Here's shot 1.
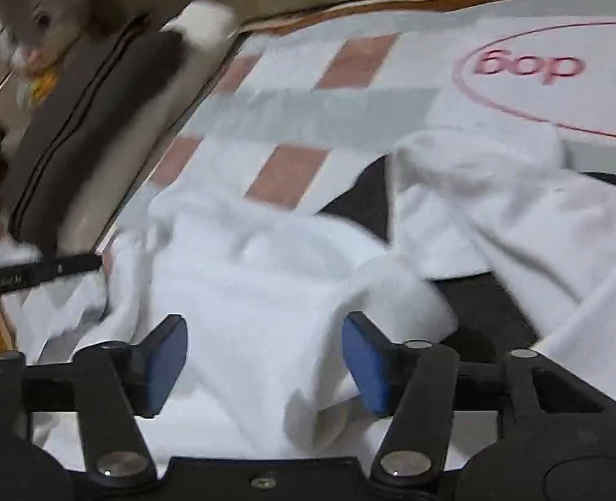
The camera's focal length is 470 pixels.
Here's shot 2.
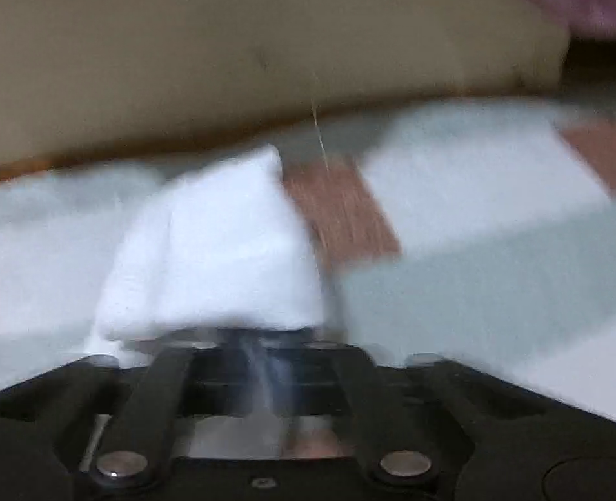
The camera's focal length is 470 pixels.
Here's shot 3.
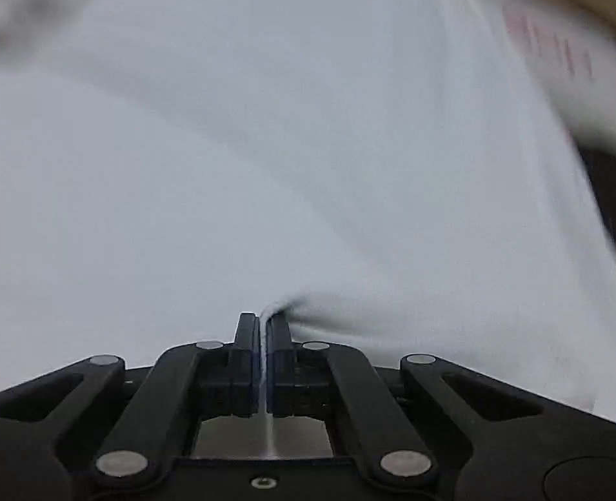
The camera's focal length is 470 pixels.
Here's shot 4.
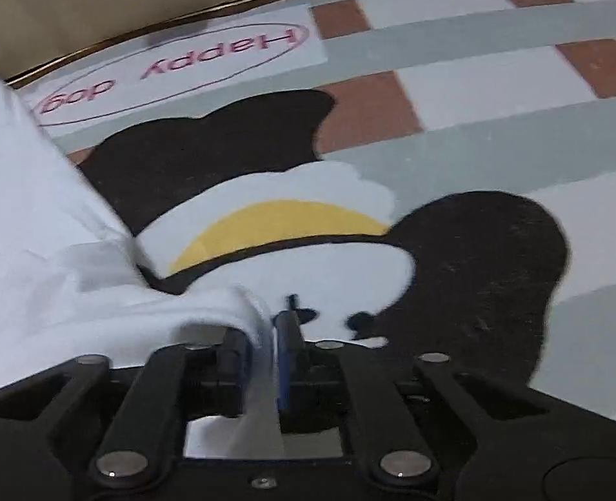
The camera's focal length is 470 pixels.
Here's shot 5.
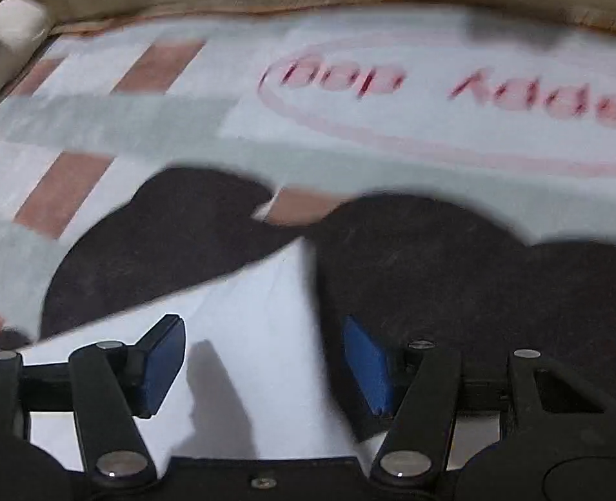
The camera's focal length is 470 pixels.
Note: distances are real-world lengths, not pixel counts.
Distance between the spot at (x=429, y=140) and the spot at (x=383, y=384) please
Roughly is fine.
Estimated: 16 cm.
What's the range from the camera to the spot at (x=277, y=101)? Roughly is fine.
Approximately 28 cm.
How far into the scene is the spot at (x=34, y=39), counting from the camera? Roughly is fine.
It's roughly 46 cm from the lens.
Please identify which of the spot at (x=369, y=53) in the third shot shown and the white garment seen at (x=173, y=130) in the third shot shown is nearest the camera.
The white garment seen at (x=173, y=130) in the third shot shown sits closer.
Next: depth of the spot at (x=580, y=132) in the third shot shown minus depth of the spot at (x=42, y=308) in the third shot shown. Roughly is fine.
Looks like 8 cm.
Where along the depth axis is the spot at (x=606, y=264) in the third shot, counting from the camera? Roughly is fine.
21 cm, roughly.
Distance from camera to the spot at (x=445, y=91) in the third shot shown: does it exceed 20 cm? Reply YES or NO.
YES
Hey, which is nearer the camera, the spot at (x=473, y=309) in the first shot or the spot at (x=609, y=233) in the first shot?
The closer one is the spot at (x=609, y=233) in the first shot.
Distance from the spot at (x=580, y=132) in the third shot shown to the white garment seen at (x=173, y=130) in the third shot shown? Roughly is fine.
It's about 24 cm.
